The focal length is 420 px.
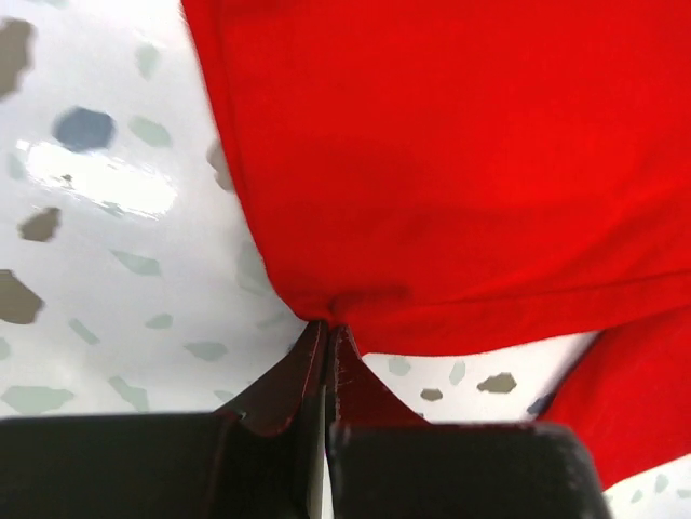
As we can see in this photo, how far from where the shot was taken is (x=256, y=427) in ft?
0.216

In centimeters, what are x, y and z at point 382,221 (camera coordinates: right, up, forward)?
(1.0, 1.4, 14.5)

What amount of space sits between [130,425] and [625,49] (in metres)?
0.179

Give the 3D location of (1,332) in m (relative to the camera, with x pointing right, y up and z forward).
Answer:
(-0.111, -0.022, 0.132)

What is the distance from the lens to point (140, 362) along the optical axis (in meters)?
0.145

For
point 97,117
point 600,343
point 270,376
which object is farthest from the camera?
point 600,343

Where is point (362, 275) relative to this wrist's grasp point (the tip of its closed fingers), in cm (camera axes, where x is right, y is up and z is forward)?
(1.2, 2.0, 0.1)

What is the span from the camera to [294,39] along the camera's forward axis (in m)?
0.121

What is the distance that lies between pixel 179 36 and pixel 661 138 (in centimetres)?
17.1

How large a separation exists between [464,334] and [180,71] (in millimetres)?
134

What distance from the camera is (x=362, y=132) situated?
0.134 metres

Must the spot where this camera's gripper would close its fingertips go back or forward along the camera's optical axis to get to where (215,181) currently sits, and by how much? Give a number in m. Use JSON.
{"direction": "back", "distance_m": 0.018}

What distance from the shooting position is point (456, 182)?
0.146 metres

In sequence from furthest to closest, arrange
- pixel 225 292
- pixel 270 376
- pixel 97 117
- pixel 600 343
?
pixel 600 343
pixel 225 292
pixel 97 117
pixel 270 376

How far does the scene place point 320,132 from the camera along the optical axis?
0.131 metres

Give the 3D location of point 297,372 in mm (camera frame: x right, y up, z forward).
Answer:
(-13, -26, 98)

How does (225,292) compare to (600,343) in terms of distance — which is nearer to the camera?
(225,292)

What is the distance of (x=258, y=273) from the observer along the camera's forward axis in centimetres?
14.4

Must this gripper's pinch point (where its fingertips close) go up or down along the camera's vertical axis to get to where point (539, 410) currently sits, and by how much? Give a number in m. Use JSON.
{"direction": "down", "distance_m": 0.045}

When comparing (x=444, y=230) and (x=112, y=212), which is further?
(x=444, y=230)

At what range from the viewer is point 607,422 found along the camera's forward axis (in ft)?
0.658

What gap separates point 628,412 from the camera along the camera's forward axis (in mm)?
204

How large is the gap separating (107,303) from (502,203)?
5.48 inches

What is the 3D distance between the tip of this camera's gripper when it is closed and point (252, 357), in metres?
0.031

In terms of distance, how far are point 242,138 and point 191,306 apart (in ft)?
0.192

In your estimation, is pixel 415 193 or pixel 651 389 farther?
pixel 651 389

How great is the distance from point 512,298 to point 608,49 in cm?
9.4
